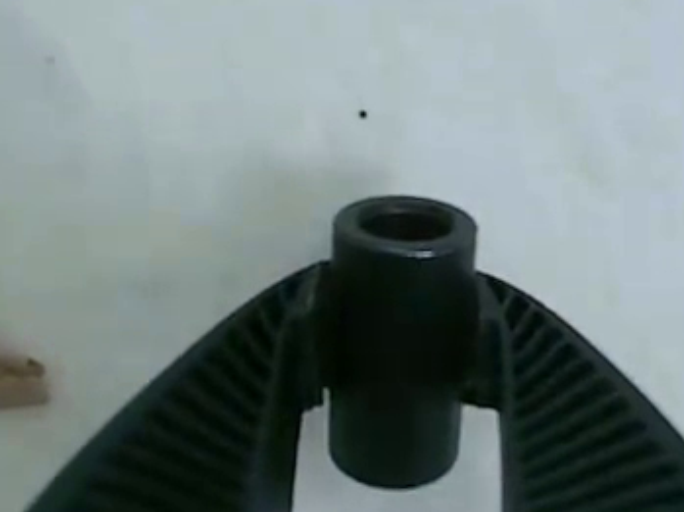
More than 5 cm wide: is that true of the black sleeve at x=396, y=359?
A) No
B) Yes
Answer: A) No
